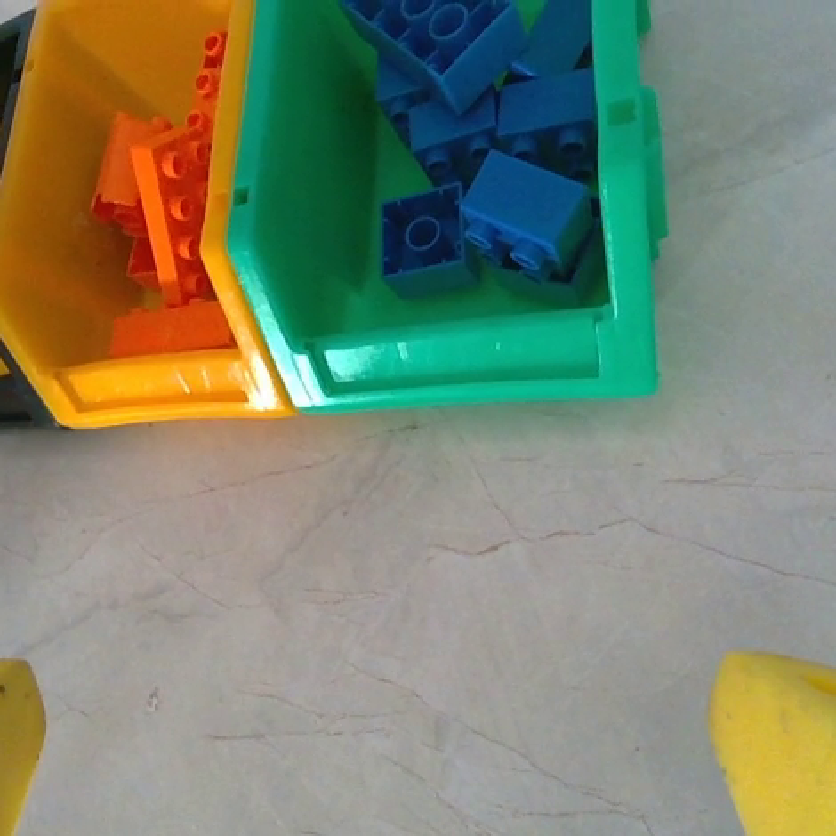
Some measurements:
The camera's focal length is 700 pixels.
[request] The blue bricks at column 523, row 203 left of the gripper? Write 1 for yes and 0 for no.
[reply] 0
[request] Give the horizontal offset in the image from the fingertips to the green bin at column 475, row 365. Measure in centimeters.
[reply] About 3.3 centimeters to the right, I think.
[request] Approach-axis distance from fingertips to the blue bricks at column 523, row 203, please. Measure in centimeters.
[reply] I'd say 13.7 centimeters.
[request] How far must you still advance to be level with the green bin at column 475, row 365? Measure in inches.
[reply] Still 5.3 inches.
